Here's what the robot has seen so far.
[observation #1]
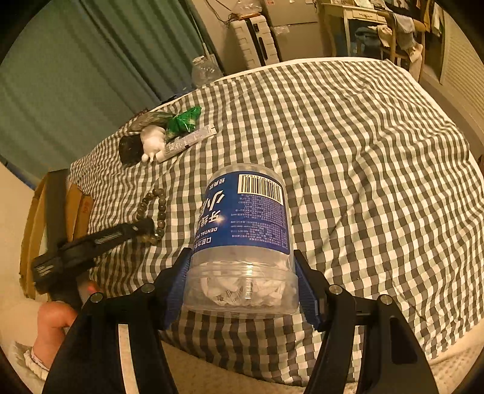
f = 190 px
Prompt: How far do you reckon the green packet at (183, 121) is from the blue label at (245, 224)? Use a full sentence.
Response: distance from the green packet at (183, 121) to the blue label at (245, 224) is roughly 11.0 inches

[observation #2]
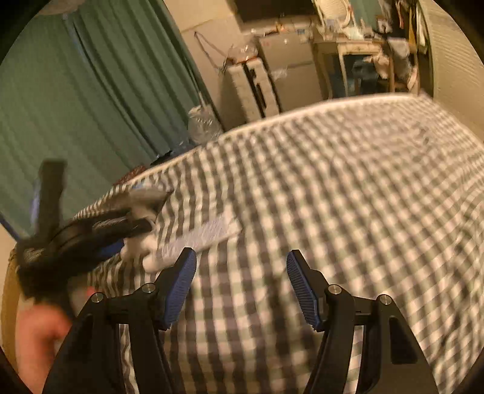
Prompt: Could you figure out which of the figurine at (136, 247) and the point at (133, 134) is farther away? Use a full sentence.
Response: Of the figurine at (136, 247) and the point at (133, 134), the one sitting further away is the point at (133, 134).

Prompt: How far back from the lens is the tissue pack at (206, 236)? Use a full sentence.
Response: The z-distance from the camera to the tissue pack at (206, 236) is 6.5 inches.

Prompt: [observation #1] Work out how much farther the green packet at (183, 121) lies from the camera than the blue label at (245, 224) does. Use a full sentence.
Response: Relative to the blue label at (245, 224), the green packet at (183, 121) is further back by 8.1 inches.

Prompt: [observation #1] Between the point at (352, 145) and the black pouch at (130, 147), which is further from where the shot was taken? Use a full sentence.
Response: Between the black pouch at (130, 147) and the point at (352, 145), the more distant from the lens is the black pouch at (130, 147).

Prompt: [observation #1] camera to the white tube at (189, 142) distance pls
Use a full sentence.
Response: In camera coordinates, the white tube at (189, 142) has a depth of 11.3 inches.

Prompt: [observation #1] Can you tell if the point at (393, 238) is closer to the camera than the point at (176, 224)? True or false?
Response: true

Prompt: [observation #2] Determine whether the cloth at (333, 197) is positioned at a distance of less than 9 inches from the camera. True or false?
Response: true

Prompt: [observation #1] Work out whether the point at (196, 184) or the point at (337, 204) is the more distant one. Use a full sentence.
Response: Of the pair the point at (196, 184) and the point at (337, 204), the one farther out is the point at (196, 184).

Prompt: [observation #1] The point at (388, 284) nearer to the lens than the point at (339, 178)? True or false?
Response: true

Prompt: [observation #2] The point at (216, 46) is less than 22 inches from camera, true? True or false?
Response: false

